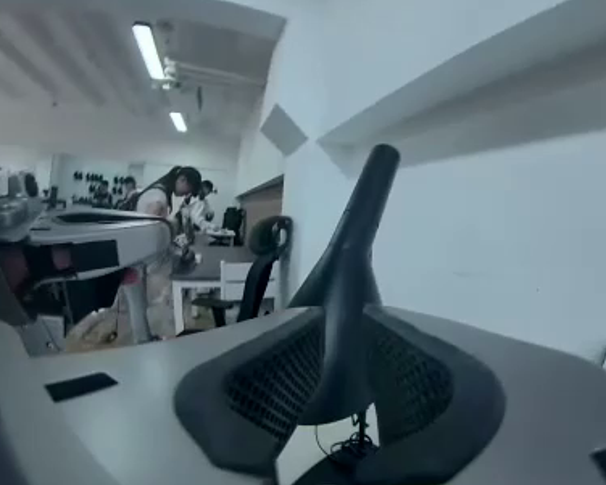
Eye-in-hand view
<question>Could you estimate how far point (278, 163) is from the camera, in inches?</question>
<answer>~73.9 inches</answer>
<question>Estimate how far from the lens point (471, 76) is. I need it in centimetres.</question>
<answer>~34.9 centimetres</answer>
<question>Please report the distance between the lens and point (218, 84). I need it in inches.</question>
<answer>~114.4 inches</answer>
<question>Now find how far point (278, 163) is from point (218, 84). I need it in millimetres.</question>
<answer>~2091 millimetres</answer>
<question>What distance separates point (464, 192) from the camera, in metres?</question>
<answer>~0.476 metres</answer>
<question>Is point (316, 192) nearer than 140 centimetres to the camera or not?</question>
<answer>Yep</answer>
